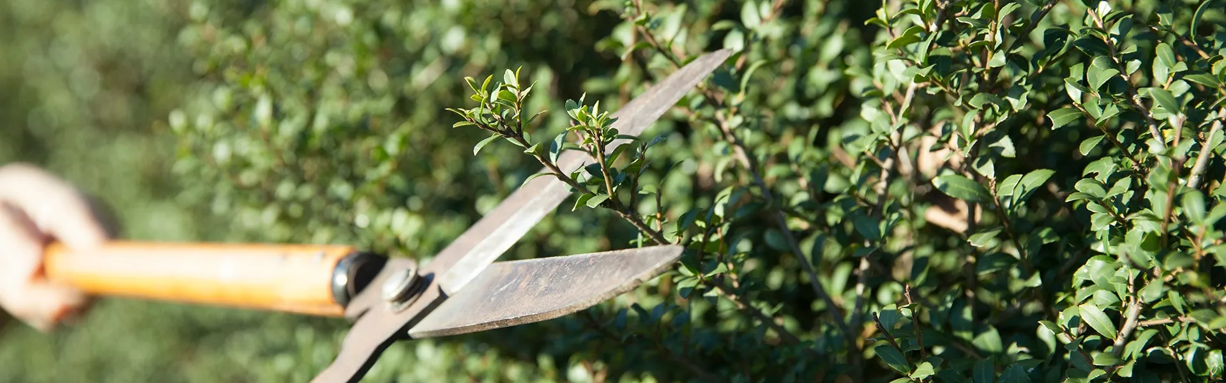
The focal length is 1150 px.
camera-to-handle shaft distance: 67.5 centimeters
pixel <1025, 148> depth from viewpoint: 59.3 centimeters
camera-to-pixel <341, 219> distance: 81.6 centimeters
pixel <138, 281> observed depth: 73.3 centimeters
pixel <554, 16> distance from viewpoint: 80.0 centimeters
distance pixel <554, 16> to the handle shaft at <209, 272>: 28.7 centimeters
